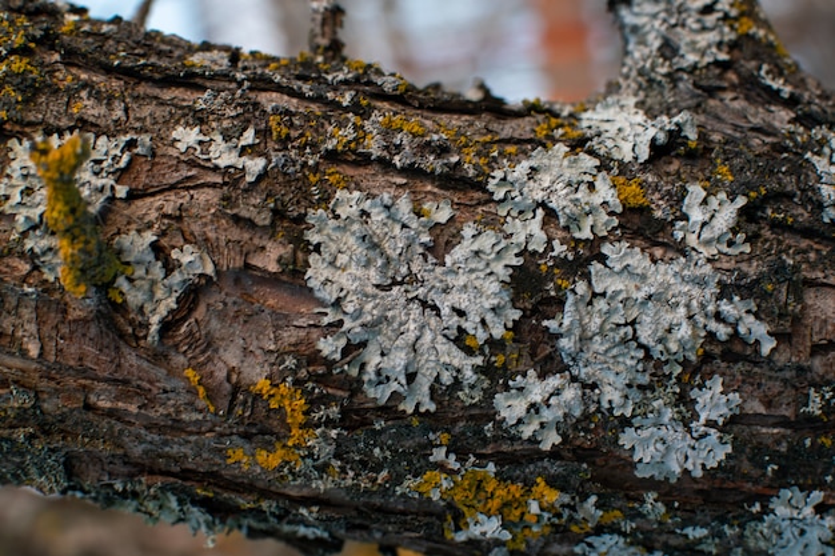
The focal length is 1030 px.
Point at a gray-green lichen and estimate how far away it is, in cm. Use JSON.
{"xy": [155, 279], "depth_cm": 19.9}
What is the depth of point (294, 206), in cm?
20.5
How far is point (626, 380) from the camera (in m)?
0.21
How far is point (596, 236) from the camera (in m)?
0.21
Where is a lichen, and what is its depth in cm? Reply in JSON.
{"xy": [622, 354], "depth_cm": 20.8}
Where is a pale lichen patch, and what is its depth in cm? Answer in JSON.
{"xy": [408, 294], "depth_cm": 20.4}
